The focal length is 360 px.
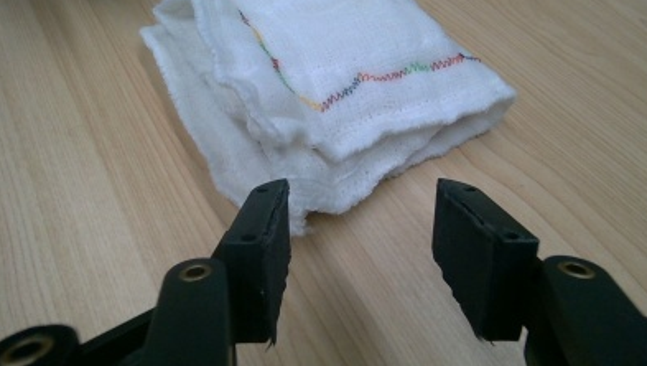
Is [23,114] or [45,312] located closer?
[45,312]

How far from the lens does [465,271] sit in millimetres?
80

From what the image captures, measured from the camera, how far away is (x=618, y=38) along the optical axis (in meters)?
0.226

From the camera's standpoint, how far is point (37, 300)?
0.428 feet

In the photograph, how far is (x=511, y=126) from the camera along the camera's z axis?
183 millimetres

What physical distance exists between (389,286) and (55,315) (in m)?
0.121

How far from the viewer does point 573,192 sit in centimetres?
16.6

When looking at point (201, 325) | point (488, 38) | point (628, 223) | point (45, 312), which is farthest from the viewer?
point (488, 38)

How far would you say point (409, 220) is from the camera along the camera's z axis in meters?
0.154

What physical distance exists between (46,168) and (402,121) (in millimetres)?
154

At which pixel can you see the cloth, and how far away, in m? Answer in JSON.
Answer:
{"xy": [346, 58], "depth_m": 0.160}

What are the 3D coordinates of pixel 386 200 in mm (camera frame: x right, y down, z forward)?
(28, 8, 158)

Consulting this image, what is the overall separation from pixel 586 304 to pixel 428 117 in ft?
0.354

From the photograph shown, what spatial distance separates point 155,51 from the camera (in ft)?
0.589

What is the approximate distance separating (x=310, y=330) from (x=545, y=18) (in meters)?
0.244

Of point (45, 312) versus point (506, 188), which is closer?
point (45, 312)

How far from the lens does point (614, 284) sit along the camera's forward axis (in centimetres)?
6.0

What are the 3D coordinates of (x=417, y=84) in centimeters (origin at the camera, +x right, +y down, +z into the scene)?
(4.2, -4.4, 15.9)
